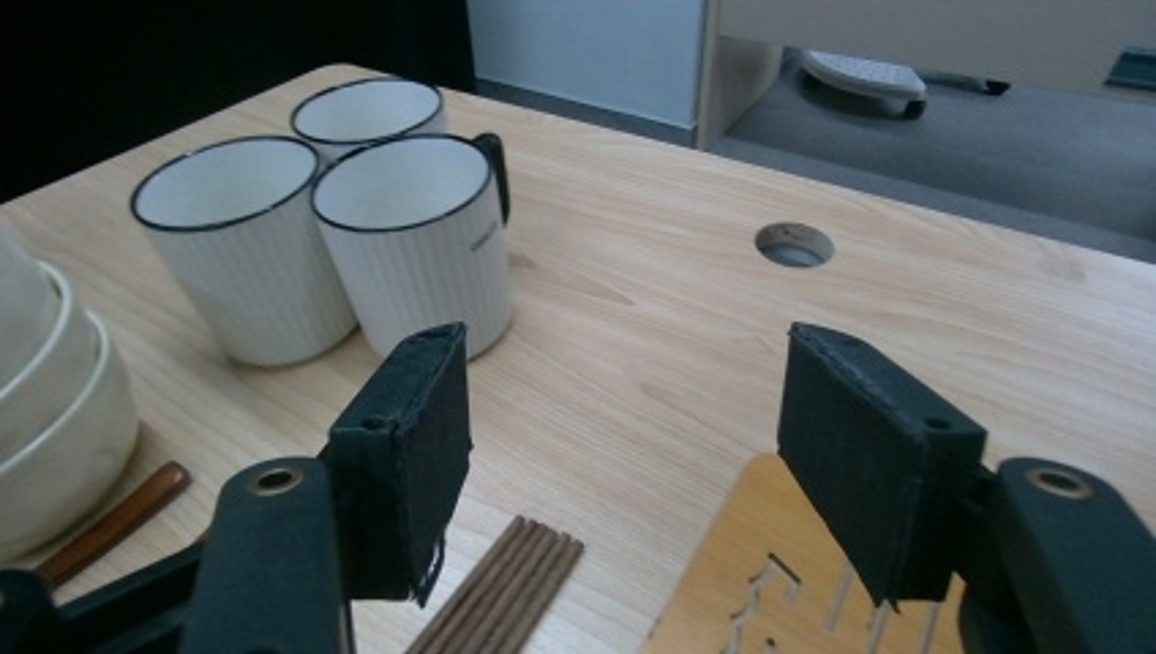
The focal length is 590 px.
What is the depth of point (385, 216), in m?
0.321
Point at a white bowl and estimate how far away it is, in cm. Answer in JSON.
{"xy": [58, 478], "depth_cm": 22.9}
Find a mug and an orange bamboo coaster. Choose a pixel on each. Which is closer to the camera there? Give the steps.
Mug: pixel (410, 197), depth ≈ 32.3 cm
Orange bamboo coaster: pixel (753, 603), depth ≈ 22.3 cm
Depths: 22.3 < 32.3
Closer: orange bamboo coaster
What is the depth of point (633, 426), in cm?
28.6
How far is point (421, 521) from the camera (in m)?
0.076
